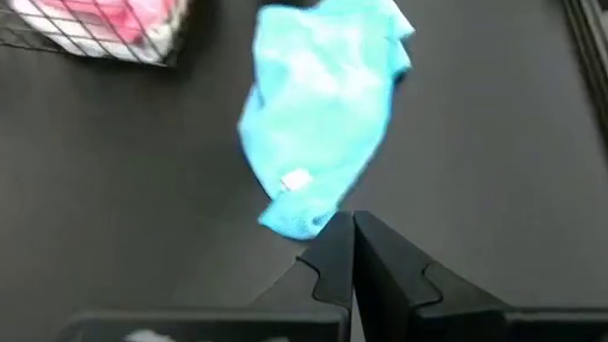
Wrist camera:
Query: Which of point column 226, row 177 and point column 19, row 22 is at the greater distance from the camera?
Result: Point column 19, row 22.
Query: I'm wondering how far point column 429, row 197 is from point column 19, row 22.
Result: Approx. 46.5 cm.
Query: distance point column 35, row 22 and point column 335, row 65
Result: Approx. 28.2 cm.
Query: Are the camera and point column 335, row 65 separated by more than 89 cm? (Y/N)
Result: N.
